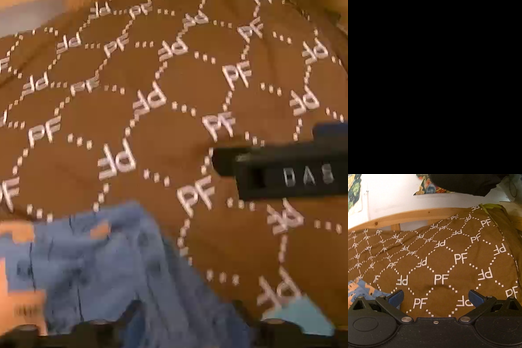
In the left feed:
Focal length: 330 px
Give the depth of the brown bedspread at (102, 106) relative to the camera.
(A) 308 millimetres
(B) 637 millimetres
(A)
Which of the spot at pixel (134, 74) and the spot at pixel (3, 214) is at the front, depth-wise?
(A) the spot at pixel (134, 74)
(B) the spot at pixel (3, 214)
(B)
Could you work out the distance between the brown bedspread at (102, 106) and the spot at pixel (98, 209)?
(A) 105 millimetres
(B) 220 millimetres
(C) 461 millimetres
(A)
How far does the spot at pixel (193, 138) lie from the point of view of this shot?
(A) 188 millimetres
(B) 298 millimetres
(B)
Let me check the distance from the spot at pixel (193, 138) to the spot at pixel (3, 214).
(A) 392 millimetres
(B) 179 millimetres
(B)
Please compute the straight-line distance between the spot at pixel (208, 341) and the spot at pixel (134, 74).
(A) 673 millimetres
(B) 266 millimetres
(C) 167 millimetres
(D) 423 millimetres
(B)
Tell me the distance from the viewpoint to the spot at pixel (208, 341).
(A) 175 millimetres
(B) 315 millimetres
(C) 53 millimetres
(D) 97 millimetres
(A)
